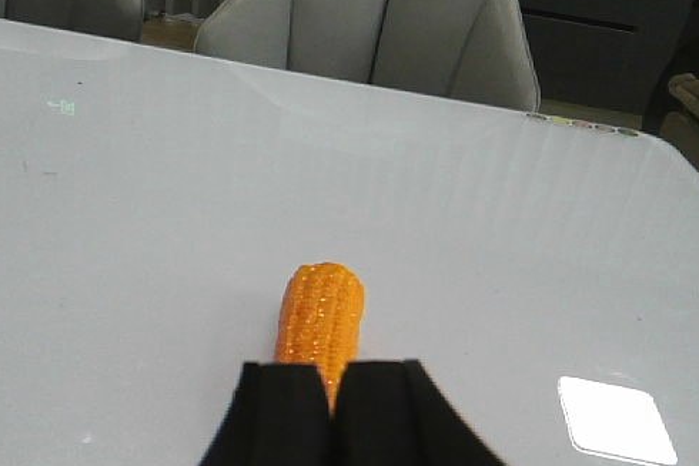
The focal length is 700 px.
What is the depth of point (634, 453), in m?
0.371
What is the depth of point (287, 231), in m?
0.523
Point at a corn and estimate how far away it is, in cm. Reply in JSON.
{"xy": [321, 309], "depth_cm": 37.2}
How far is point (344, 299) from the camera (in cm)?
38.3
